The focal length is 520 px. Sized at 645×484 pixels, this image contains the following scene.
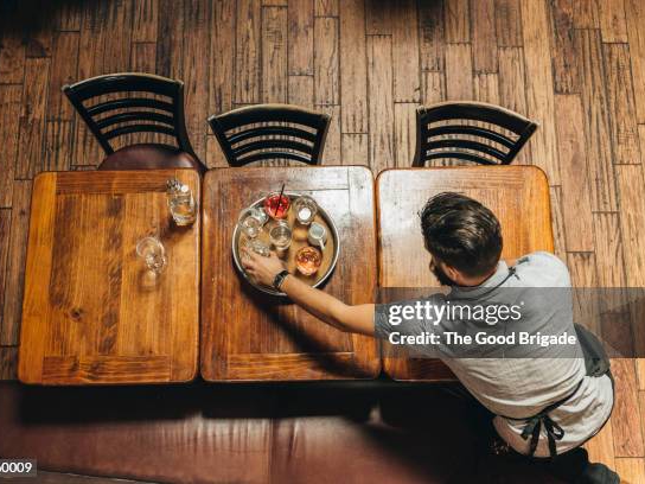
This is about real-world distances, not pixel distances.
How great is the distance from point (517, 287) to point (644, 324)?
169 centimetres

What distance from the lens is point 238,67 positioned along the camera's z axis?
3.07 m

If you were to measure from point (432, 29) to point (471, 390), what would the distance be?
2.27 metres

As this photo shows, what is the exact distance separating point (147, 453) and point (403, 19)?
270 cm

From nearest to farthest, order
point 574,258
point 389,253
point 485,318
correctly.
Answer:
point 485,318 → point 389,253 → point 574,258

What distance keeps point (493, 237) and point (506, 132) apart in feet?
5.81

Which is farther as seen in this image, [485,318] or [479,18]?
[479,18]

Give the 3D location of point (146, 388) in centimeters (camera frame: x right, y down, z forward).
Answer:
(-72, 60, 213)

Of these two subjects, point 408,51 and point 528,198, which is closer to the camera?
point 528,198

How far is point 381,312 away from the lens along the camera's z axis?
1.68 metres

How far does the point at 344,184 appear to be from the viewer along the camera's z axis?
195cm

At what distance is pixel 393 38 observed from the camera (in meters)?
3.13

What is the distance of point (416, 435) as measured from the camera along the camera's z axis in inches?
79.7

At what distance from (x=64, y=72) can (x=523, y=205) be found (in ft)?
8.73

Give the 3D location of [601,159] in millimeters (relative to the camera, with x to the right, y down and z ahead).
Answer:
(1573, -464, 2997)

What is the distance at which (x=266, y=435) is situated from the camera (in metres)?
2.07

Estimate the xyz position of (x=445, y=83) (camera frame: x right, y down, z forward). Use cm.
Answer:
(71, -92, 308)

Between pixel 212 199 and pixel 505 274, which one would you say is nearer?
pixel 505 274

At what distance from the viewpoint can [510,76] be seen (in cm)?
309

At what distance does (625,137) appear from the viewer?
9.96ft

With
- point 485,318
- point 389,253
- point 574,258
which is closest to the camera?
point 485,318

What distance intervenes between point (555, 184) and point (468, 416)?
1522 mm

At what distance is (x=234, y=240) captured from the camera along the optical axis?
1.88m
